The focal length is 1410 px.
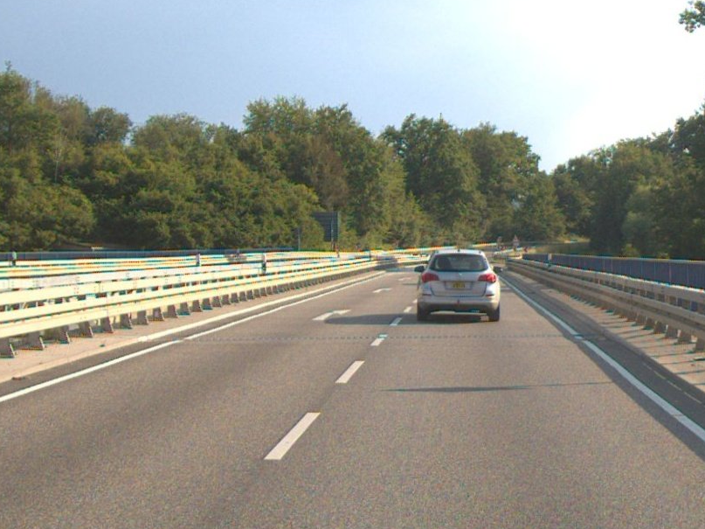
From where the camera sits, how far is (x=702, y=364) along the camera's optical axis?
17.4m

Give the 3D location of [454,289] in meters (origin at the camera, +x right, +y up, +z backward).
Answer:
(2.07, -0.49, -28.60)

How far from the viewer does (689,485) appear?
9.03 m

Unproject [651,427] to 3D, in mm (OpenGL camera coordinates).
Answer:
(2586, -1346, -12056)

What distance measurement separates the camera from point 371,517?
8070mm

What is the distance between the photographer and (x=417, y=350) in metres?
20.9

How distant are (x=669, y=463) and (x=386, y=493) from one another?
2305mm

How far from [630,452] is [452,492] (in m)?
2.33

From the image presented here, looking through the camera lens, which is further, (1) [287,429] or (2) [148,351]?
(2) [148,351]

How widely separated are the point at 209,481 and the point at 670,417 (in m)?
5.24

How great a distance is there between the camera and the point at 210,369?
1775 centimetres

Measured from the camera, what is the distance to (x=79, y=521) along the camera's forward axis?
8.00m

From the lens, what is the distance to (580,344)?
2234 centimetres

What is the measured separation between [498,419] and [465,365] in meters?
5.81

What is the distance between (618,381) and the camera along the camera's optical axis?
16232 millimetres

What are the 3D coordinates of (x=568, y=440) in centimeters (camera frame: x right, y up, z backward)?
(174, -136, -1130)

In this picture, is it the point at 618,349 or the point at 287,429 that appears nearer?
the point at 287,429

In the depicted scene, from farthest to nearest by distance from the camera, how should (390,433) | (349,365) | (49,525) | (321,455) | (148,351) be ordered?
(148,351)
(349,365)
(390,433)
(321,455)
(49,525)

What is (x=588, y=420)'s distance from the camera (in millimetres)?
12435

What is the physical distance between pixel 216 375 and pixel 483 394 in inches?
141

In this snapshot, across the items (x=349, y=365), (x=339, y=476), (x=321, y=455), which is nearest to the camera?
(x=339, y=476)

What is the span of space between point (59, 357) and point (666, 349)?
8.32 meters

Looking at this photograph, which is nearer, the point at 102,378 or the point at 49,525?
the point at 49,525
